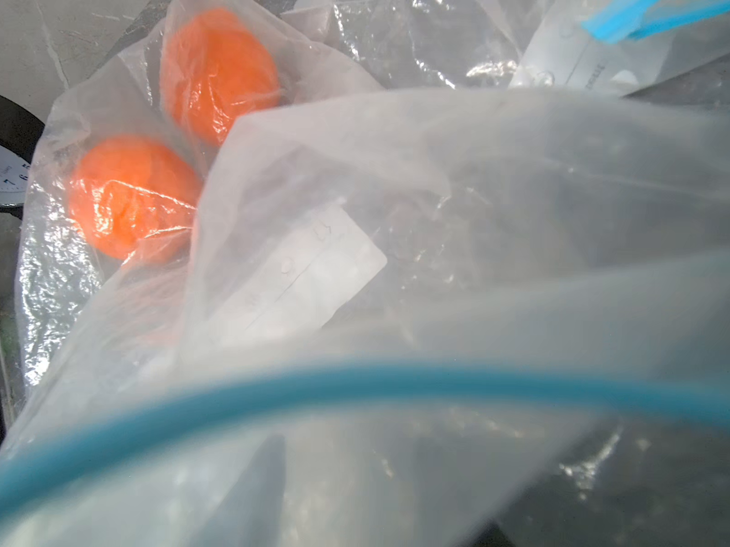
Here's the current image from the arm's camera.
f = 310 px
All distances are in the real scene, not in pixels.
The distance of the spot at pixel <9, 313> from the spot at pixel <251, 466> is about 306 millimeters.
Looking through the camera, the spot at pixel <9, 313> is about 255 millimeters away.
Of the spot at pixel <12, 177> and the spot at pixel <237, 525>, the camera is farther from the spot at pixel <12, 177>.
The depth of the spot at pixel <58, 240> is 192 millimeters.
